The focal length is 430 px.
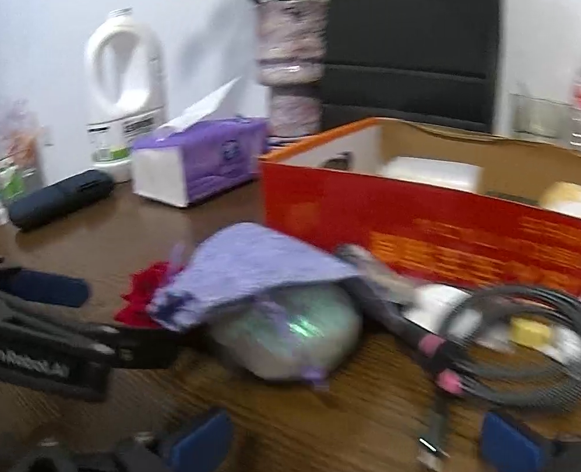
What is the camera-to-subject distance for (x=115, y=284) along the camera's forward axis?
0.314 m

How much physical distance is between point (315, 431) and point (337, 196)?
154mm

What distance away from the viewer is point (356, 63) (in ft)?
1.989

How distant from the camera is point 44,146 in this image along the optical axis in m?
1.575

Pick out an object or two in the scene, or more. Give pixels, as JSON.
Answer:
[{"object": "coiled cable", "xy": [521, 345]}]

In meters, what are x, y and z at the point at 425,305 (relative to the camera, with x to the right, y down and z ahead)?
(0.075, 0.038, 0.233)

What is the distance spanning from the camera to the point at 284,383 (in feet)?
0.676

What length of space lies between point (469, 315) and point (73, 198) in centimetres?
45.6

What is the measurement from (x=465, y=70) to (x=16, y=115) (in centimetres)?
185.1

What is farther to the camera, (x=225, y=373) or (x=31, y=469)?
(x=225, y=373)

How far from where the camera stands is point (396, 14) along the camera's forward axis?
1.804 feet

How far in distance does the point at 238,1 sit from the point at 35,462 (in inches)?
37.22

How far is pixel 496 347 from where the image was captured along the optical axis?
214 millimetres

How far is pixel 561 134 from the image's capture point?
1.756 feet

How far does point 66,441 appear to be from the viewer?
177 millimetres

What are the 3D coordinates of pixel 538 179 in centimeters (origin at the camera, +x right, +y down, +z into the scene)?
(25.5, -6.8, 40.0)

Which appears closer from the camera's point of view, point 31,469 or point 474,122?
point 31,469

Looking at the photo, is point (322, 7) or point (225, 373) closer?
point (225, 373)
